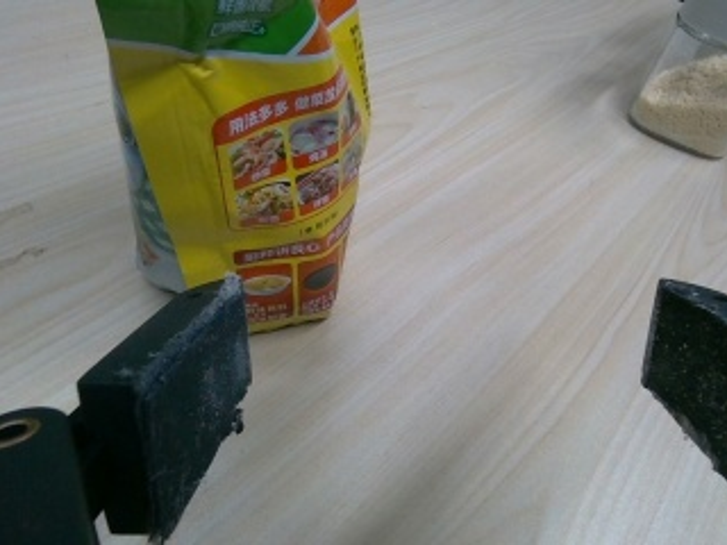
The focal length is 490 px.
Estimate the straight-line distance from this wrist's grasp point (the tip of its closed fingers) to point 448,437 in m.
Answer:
0.074

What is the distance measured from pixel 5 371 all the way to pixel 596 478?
7.80 inches

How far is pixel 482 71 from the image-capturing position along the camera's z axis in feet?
1.124

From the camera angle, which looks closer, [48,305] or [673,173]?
[48,305]

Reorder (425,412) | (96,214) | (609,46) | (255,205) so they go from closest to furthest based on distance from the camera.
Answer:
(255,205)
(425,412)
(96,214)
(609,46)

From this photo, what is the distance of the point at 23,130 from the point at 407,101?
0.659ft

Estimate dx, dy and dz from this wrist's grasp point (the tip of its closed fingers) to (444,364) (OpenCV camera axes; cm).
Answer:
(1.2, 2.7, 7.3)

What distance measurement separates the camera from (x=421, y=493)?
154mm

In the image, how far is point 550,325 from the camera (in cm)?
20.2

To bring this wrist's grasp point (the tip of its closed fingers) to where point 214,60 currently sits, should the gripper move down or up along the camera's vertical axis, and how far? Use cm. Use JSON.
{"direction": "up", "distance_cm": 4.9}

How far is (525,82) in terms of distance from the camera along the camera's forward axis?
34.1cm

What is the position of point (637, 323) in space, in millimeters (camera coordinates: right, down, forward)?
(121, 23, 208)

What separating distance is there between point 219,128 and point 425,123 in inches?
7.94

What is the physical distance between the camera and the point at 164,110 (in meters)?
0.102

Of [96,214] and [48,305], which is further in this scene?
[96,214]

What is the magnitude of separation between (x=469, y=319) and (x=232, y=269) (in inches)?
3.88

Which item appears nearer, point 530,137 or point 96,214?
point 96,214

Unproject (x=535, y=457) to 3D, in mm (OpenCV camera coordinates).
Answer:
(59, 64, 165)

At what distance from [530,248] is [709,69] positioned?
0.556 ft

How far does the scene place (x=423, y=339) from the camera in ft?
0.629

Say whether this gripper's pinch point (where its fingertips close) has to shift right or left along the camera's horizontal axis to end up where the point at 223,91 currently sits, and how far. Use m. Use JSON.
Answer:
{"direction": "left", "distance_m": 0.048}

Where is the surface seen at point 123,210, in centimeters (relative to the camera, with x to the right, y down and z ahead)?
(-10.2, -2.7, 21.9)

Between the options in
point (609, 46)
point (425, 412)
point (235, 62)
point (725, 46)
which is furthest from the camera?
point (609, 46)

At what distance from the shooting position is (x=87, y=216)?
215 mm

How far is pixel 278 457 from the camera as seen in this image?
0.517ft

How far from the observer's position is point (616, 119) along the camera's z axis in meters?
0.324

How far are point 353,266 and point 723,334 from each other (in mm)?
153
